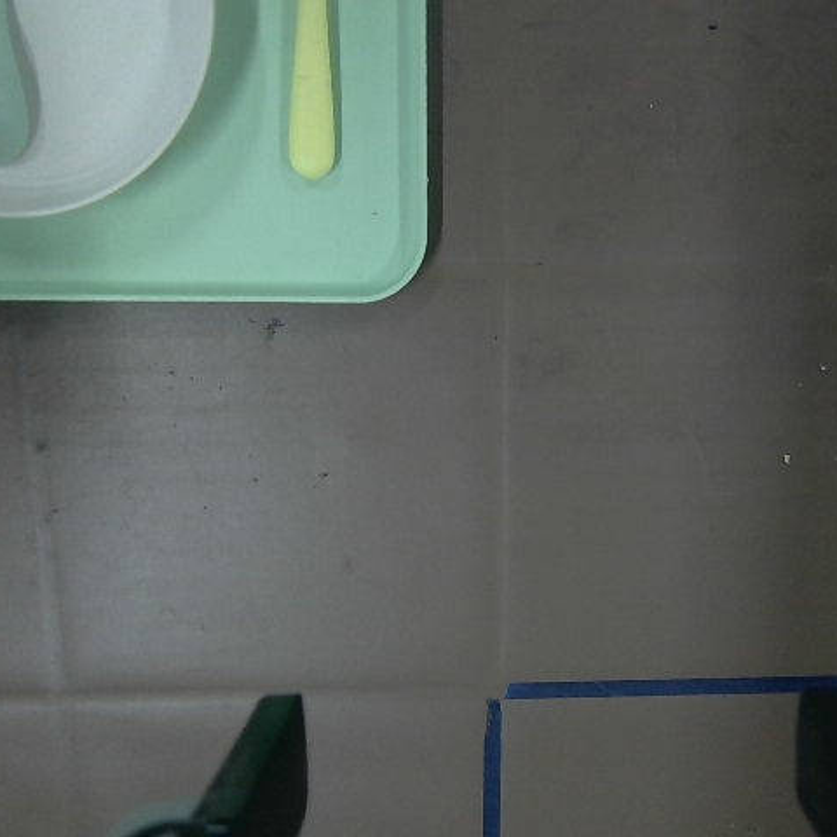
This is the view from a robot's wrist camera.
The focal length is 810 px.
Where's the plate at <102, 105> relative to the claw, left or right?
Left

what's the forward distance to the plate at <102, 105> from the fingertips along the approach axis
Approx. 0.257 metres

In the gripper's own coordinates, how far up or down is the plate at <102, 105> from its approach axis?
Up: 0.184 metres

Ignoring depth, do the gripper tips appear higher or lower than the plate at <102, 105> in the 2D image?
Lower

